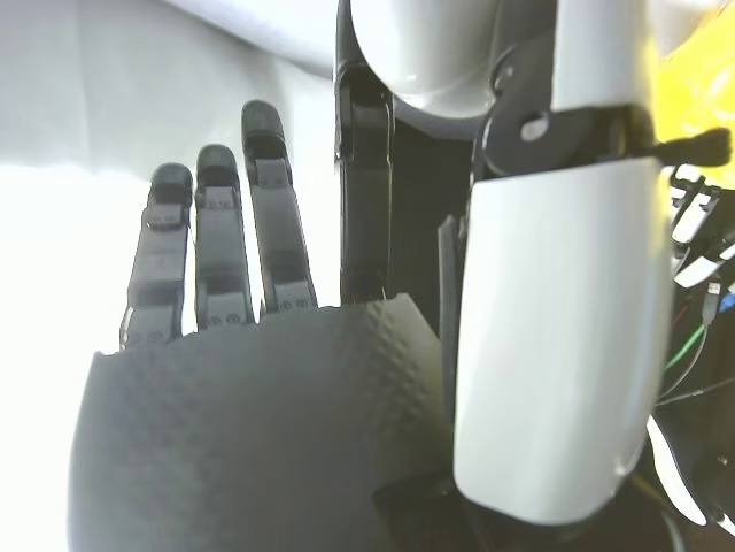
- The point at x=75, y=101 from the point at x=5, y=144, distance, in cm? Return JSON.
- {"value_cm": 5.0}
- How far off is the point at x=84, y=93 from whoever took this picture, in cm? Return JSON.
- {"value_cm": 23.3}
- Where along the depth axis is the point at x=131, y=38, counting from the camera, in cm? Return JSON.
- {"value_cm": 23.7}
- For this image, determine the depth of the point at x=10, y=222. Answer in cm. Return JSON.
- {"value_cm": 23.2}
